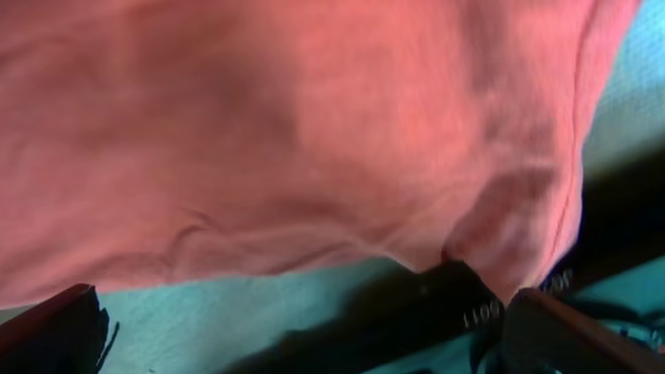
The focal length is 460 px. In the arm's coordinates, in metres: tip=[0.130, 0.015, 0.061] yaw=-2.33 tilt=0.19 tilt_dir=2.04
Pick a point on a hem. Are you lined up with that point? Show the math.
Hem: at (280, 260)
Going straight down, the gripper lands at: (318, 121)
Gap right in the image ≈ -0.015 m
Gap up in the image ≈ -0.072 m
Image right, in the arm's axes = (cos(yaw), sin(yaw)) = (cos(-2.33), sin(-2.33)) = (-0.688, -0.725)
Image up, in the arm's axes = (-sin(yaw), cos(yaw)) = (0.725, -0.688)
Move = gap right * image right + gap up * image up = -0.015 * (-0.688, -0.725) + (-0.072) * (0.725, -0.688) = (-0.042, 0.060) m
New position = tip + move = (0.130, 0.015) + (-0.042, 0.060) = (0.088, 0.075) m
Length of the move = sqrt((-0.042)^2 + 0.060^2) = 0.073 m
Lined up (within 0.02 m)? 0.073 >= 0.02, so no
